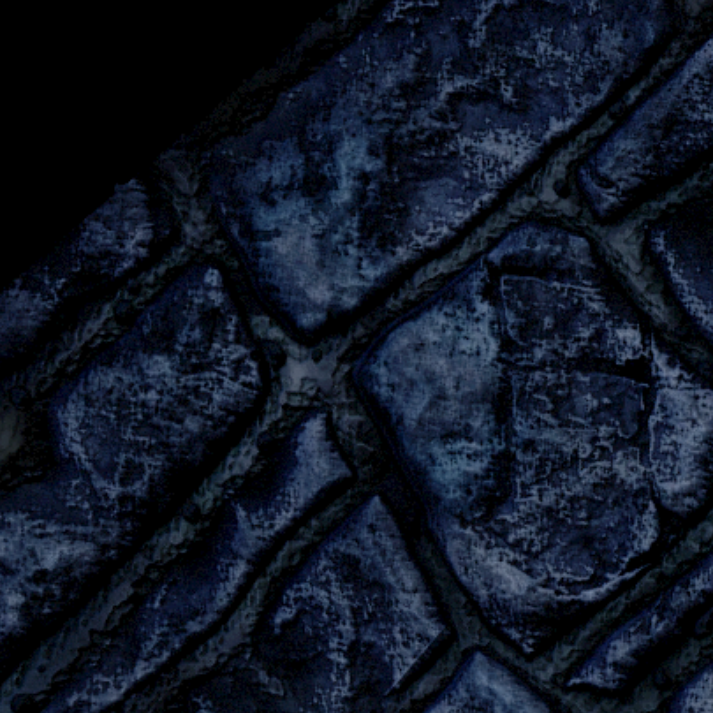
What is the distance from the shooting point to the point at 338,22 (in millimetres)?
1404

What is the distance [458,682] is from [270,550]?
506 mm

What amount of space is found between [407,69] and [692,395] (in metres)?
1.01

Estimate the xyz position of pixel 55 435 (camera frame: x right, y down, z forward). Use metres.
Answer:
(-0.65, 0.17, 1.18)

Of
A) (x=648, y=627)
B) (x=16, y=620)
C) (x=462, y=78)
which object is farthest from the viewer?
(x=462, y=78)

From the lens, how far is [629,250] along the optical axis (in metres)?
1.38

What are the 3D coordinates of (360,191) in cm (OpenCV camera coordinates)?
(1, -37, 134)

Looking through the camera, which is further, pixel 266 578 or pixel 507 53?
pixel 507 53

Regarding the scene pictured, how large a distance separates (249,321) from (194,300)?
13 centimetres

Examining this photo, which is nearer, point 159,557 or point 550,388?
point 159,557

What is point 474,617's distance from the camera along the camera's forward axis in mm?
1197

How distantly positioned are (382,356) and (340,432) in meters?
0.20

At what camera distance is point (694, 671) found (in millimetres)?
1222

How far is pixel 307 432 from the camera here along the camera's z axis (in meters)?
1.23

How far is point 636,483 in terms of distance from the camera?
1.28 meters

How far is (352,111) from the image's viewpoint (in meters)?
1.37

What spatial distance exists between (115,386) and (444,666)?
95cm

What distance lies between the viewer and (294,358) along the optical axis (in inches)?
49.6

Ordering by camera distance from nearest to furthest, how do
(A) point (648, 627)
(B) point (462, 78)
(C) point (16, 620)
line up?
(C) point (16, 620) < (A) point (648, 627) < (B) point (462, 78)

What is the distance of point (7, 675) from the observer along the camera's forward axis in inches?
42.9

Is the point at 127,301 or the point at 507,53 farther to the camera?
the point at 507,53

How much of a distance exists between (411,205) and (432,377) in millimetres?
401

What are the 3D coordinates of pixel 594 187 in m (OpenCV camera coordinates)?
(0.56, -0.39, 1.39)
